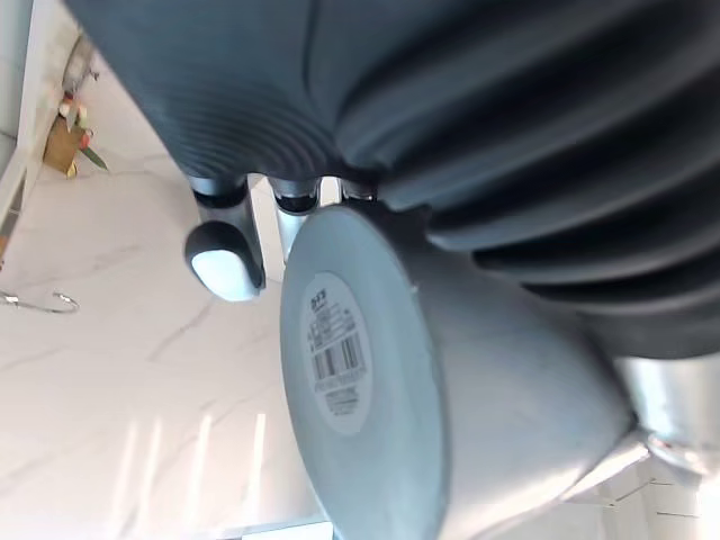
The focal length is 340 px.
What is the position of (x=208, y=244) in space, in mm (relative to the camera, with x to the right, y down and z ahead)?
(-50, -11, 106)

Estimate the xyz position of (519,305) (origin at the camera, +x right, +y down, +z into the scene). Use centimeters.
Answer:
(3.1, 0.5, 7.1)

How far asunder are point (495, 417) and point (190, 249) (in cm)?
9.9

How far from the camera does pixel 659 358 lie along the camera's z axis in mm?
65

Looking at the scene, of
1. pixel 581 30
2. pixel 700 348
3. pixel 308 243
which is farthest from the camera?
pixel 308 243

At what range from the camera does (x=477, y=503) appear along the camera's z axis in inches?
2.43

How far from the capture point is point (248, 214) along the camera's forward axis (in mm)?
116

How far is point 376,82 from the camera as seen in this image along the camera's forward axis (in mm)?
50

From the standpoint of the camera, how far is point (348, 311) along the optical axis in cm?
8.4

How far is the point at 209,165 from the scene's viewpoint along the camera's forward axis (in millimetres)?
81

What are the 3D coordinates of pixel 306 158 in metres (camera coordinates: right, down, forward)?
(-0.014, -0.027, 0.074)

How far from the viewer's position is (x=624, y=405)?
2.91 inches

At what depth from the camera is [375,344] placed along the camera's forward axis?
75 millimetres

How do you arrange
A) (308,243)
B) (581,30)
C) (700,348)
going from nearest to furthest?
(581,30) → (700,348) → (308,243)

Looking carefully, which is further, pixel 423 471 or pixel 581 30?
pixel 423 471

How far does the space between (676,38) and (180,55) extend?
66 millimetres

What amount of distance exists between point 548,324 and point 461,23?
57 mm

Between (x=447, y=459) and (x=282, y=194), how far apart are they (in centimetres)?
9.9

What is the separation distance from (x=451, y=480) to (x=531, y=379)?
0.080ft

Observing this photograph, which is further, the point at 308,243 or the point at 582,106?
the point at 308,243

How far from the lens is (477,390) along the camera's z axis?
62mm

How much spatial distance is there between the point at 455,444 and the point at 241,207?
0.304 ft

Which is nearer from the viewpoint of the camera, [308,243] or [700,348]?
[700,348]
